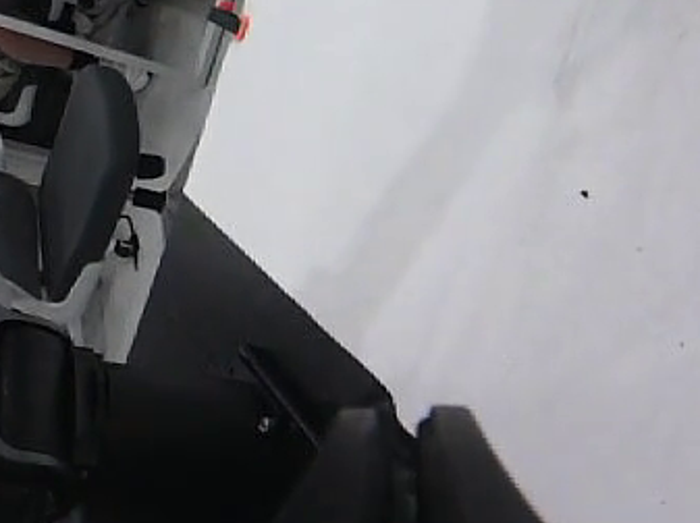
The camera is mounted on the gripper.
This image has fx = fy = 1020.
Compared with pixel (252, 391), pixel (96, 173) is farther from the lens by 1.594m.
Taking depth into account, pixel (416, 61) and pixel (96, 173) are 1.745m apart.
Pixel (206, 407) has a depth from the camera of 0.528m.
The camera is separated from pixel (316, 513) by 0.095m.
